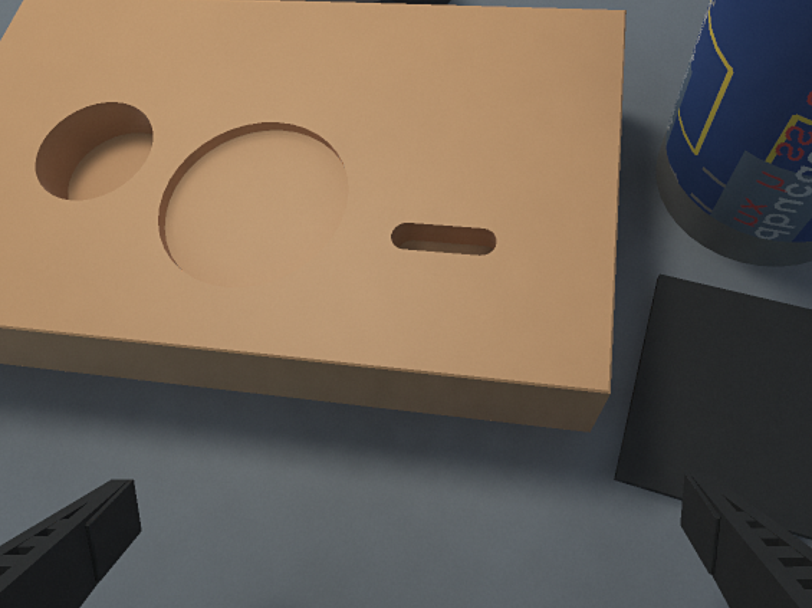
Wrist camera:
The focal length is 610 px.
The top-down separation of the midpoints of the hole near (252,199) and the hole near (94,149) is 2 in.
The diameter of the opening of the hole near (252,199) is 2 in.
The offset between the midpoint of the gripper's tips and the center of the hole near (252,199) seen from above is 3 in.
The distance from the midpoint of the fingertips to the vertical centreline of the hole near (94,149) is 5 in.
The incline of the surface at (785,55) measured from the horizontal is 90 degrees.
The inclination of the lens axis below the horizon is 65 degrees.
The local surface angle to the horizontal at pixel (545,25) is 0 degrees.
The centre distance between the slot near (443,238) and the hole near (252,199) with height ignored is 2 in.
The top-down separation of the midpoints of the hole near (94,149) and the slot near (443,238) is 4 in.
